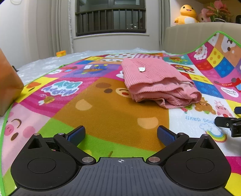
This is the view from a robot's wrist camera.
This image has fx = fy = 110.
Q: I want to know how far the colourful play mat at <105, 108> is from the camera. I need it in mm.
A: About 191 mm.
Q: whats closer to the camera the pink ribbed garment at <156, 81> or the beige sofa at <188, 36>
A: The pink ribbed garment.
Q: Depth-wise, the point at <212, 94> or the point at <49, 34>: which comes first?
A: The point at <212, 94>.
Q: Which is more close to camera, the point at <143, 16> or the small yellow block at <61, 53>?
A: The small yellow block at <61, 53>.
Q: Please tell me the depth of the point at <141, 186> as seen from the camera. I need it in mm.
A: About 40 mm.
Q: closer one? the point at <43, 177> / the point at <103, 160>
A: The point at <43, 177>.
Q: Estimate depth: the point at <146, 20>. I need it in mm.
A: About 1673 mm.
